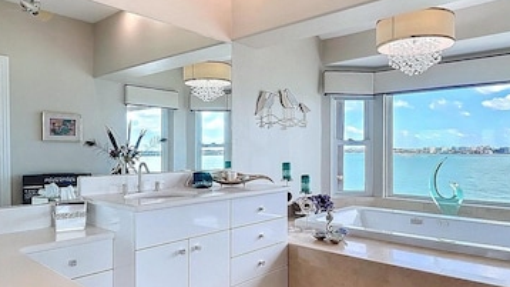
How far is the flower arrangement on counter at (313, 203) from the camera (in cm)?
336.9
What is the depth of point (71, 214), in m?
2.064
